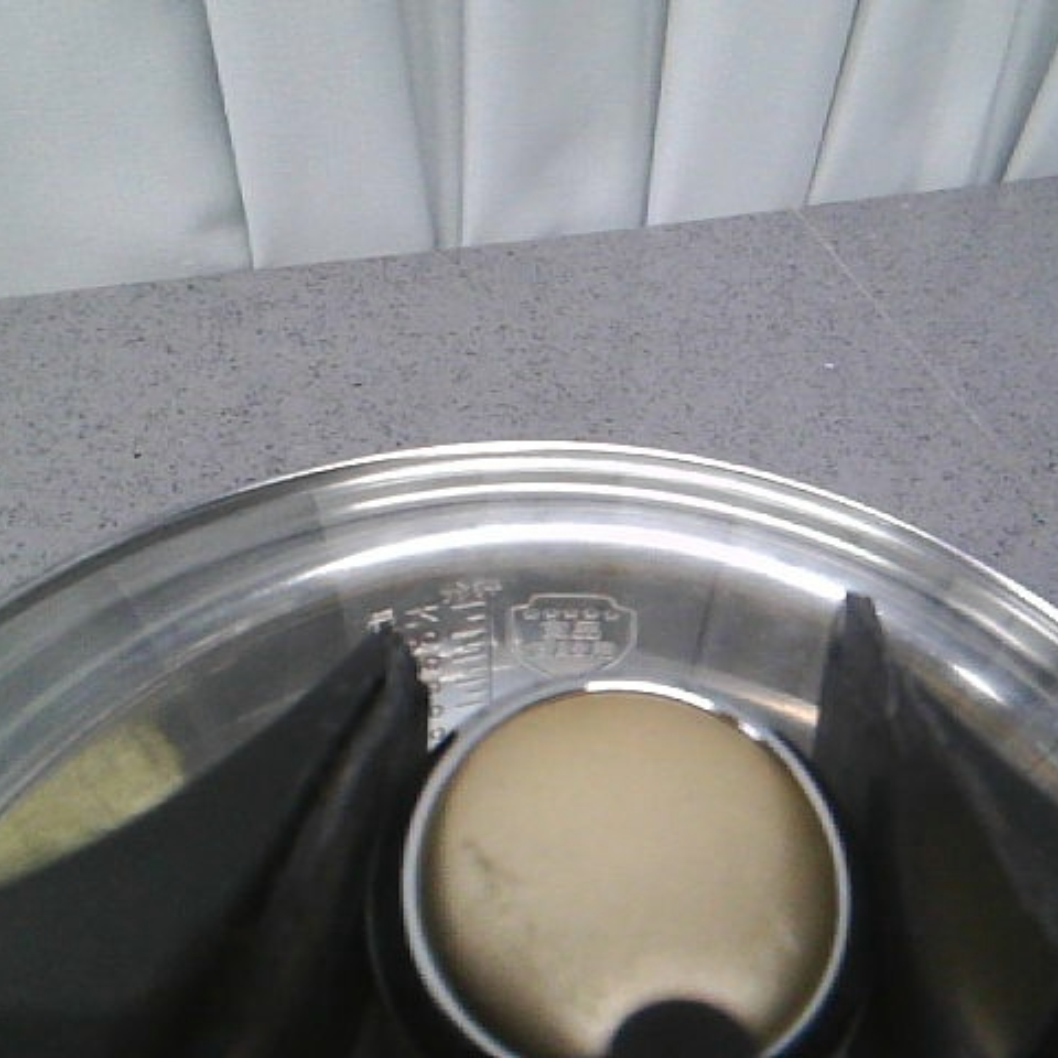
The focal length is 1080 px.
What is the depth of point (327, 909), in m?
0.09
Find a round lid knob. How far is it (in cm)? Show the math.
Location: (633, 862)
Endpoints: (404, 869), (851, 869)
Apparent size = 851 - 404 = 447 px
Physical size ≈ 3.9 cm
Distance = focal length · physical size / apparent size = 1080 · 3.9 / 447 = 9.4 cm
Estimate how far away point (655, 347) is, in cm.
47.6
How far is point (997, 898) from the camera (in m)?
0.08
